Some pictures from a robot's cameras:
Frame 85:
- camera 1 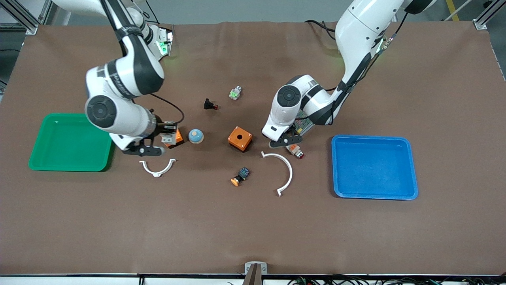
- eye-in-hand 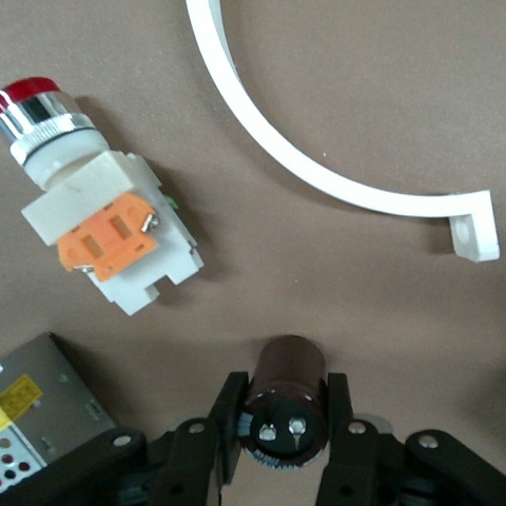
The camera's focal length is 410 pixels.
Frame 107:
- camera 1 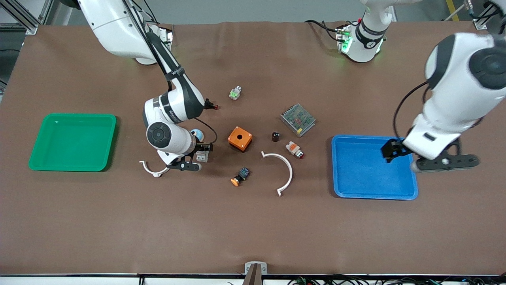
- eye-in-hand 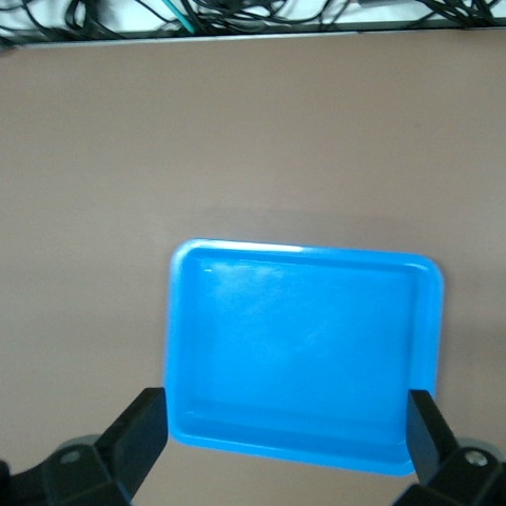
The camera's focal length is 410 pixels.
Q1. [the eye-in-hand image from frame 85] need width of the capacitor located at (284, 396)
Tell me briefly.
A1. The capacitor located at (284, 396): about 2.6 cm.

